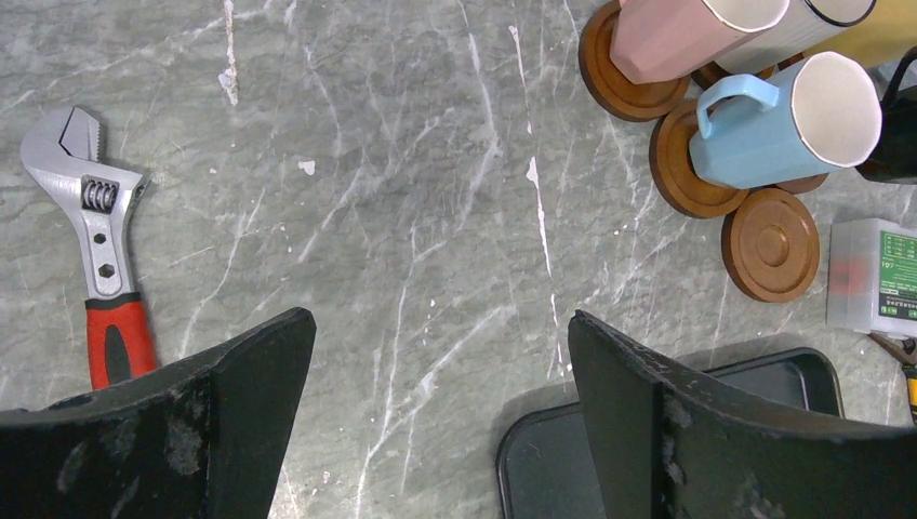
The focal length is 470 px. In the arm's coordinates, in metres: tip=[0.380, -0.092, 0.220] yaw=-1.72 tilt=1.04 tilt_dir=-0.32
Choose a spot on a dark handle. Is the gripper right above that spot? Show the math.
Dark handle: pixel (122, 356)
Where the gripper would land: (371, 319)
Error right in the image ~ -0.155 m
Error up in the image ~ -0.026 m
Image right, in the arm's axes = (cos(yaw), sin(yaw)) = (cos(-1.72), sin(-1.72)) = (-0.149, -0.989)
Image up, in the arm's axes = (-sin(yaw), cos(yaw)) = (0.989, -0.149)
Move = error right * image right + error up * image up = -0.155 * (-0.149, -0.989) + (-0.026) * (0.989, -0.149) = (-0.003, 0.157) m
New position = tip + move = (0.380, -0.092) + (-0.003, 0.157) = (0.377, 0.065) m
Length of the move = sqrt((-0.003)**2 + 0.157**2) = 0.157 m
Lined up (within 0.02 m)? 0.157 >= 0.02, so no
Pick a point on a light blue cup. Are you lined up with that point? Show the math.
Light blue cup: pixel (794, 130)
Where the gripper would land: (371, 319)
Error right in the image ~ 0.263 m
Error up in the image ~ 0.130 m
Image right, in the arm's axes = (cos(yaw), sin(yaw)) = (cos(-1.72), sin(-1.72)) = (-0.149, -0.989)
Image up, in the arm's axes = (-sin(yaw), cos(yaw)) = (0.989, -0.149)
Move = error right * image right + error up * image up = 0.263 * (-0.149, -0.989) + 0.130 * (0.989, -0.149) = (0.089, -0.279) m
New position = tip + move = (0.380, -0.092) + (0.089, -0.279) = (0.469, -0.371) m
Length of the move = sqrt(0.089**2 + (-0.279)**2) = 0.293 m
Lined up (within 0.02 m)? 0.293 >= 0.02, so no
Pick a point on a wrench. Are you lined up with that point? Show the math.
Wrench: pixel (93, 189)
Where the gripper would land: (371, 319)
Error right in the image ~ -0.178 m
Error up in the image ~ 0.077 m
Image right, in the arm's axes = (cos(yaw), sin(yaw)) = (cos(-1.72), sin(-1.72)) = (-0.149, -0.989)
Image up, in the arm's axes = (-sin(yaw), cos(yaw)) = (0.989, -0.149)
Move = error right * image right + error up * image up = -0.178 * (-0.149, -0.989) + 0.077 * (0.989, -0.149) = (0.103, 0.165) m
New position = tip + move = (0.380, -0.092) + (0.103, 0.165) = (0.483, 0.073) m
Length of the move = sqrt(0.103**2 + 0.165**2) = 0.195 m
Lined up (within 0.02 m)? 0.195 >= 0.02, so no
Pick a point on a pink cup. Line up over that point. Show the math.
Pink cup: pixel (673, 32)
Where the gripper would land: (371, 319)
Error right in the image ~ 0.192 m
Error up in the image ~ 0.204 m
Image right, in the arm's axes = (cos(yaw), sin(yaw)) = (cos(-1.72), sin(-1.72)) = (-0.149, -0.989)
Image up, in the arm's axes = (-sin(yaw), cos(yaw)) = (0.989, -0.149)
Move = error right * image right + error up * image up = 0.192 * (-0.149, -0.989) + 0.204 * (0.989, -0.149) = (0.173, -0.220) m
New position = tip + move = (0.380, -0.092) + (0.173, -0.220) = (0.553, -0.312) m
Length of the move = sqrt(0.173**2 + (-0.220)**2) = 0.280 m
Lined up already (within 0.02 m)? 0.280 >= 0.02, so no
